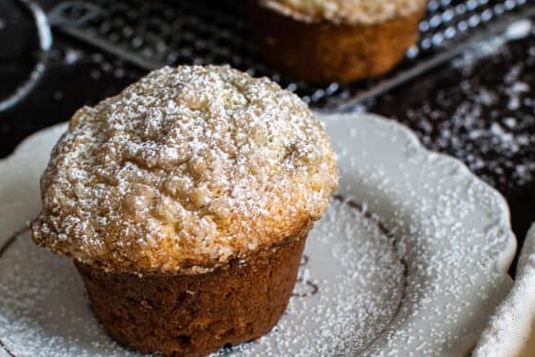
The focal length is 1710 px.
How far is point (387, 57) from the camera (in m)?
0.64
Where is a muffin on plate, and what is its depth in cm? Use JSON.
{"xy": [188, 205], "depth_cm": 46.8}
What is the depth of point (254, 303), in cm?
49.1
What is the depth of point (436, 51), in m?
0.67
